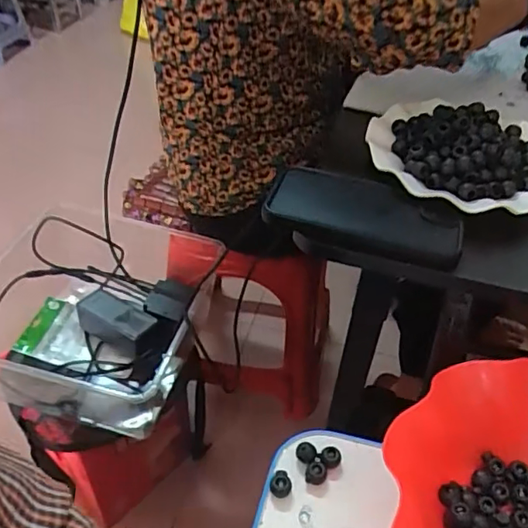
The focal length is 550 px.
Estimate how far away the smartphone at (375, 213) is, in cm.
46.5
